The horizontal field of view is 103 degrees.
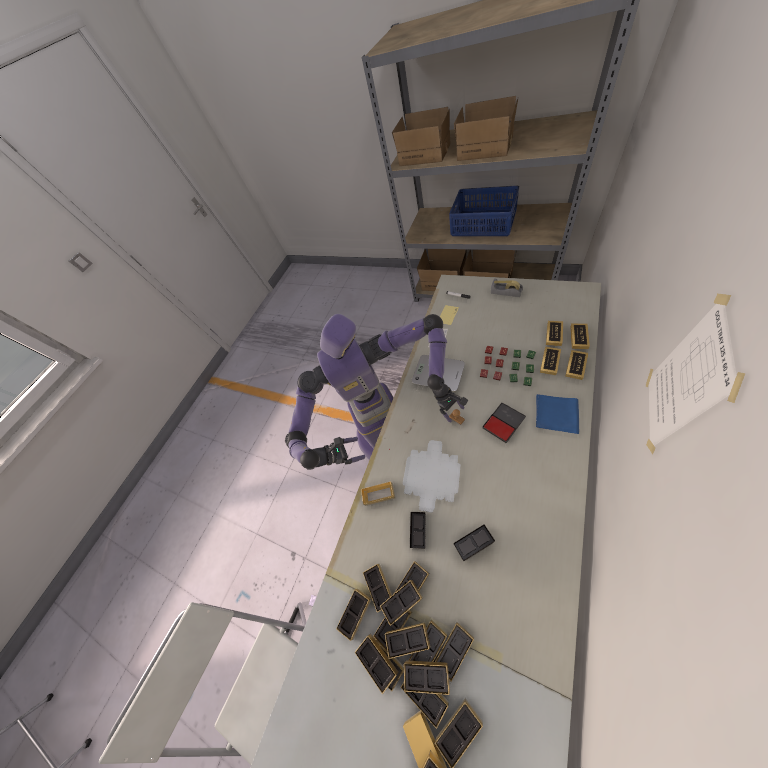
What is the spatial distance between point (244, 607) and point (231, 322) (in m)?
2.399

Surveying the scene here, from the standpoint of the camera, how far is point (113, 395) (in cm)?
223.2

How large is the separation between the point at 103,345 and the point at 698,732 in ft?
10.013

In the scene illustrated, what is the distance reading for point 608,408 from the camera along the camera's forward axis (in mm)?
1100

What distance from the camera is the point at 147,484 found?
2.453 m

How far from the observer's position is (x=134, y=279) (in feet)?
7.268

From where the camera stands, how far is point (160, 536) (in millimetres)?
2189

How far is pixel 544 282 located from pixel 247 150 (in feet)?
8.745

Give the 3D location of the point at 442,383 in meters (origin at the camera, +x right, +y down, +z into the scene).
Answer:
(0.219, -0.002, 1.134)

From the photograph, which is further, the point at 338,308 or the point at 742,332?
the point at 338,308

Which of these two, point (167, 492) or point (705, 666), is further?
point (167, 492)

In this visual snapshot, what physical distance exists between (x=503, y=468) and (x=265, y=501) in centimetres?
169.4

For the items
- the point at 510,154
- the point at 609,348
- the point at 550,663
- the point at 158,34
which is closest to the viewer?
the point at 550,663

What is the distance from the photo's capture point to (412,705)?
0.885m

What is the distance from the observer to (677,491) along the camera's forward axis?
1.967ft

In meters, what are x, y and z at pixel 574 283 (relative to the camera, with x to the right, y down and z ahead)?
(0.955, -0.504, 1.515)

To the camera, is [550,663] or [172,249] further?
[172,249]

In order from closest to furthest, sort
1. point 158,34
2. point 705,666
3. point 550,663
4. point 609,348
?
point 705,666, point 550,663, point 609,348, point 158,34

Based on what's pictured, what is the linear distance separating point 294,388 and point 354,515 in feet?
5.285

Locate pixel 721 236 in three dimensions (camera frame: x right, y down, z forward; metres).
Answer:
(0.701, -0.306, 0.628)

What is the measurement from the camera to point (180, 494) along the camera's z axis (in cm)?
232.9

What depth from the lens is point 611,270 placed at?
1461mm

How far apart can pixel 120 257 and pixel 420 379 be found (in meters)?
2.301
